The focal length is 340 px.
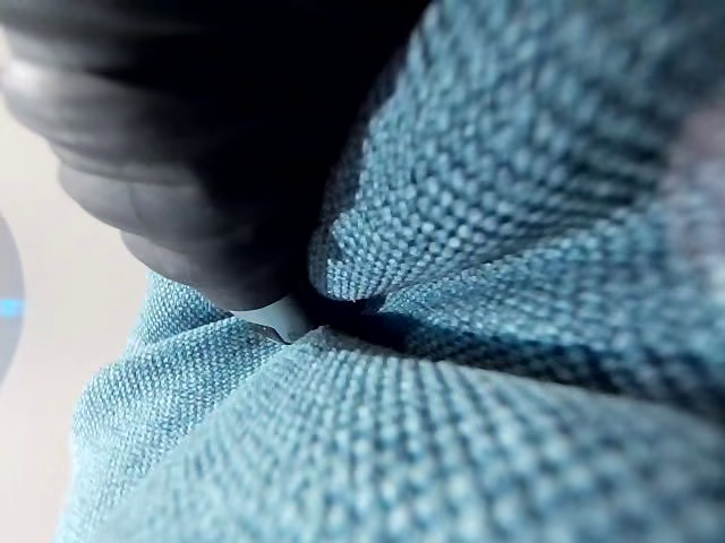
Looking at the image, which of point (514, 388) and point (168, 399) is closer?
point (514, 388)

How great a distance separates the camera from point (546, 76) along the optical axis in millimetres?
29

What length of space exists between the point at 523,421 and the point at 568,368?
1.2cm

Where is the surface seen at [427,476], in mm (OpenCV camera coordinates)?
(7, 18, 32)

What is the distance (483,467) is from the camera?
3.1 centimetres

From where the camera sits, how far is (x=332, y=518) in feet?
0.128

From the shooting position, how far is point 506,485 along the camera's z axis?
0.100 ft

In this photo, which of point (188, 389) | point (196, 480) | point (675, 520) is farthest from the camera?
point (188, 389)

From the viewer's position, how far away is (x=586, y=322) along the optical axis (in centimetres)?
4.2

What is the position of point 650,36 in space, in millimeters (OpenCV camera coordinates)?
(21, -18, 24)

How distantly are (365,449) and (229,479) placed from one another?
0.085ft

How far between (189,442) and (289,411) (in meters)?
0.032

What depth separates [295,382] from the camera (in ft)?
0.205

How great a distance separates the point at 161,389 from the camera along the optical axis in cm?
9.1

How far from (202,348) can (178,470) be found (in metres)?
0.033

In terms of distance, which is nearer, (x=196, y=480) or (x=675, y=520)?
(x=675, y=520)

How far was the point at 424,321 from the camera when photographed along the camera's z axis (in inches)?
2.71

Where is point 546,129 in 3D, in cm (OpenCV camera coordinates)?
(1.8, -1.4, 3.1)

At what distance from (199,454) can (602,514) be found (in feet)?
0.209

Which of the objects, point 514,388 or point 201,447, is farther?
point 201,447

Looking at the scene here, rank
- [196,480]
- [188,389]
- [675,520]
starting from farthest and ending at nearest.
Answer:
1. [188,389]
2. [196,480]
3. [675,520]

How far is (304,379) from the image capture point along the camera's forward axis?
0.203ft
